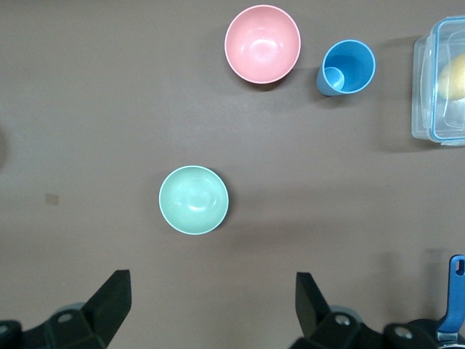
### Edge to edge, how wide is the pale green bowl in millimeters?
139

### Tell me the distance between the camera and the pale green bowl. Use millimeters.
589

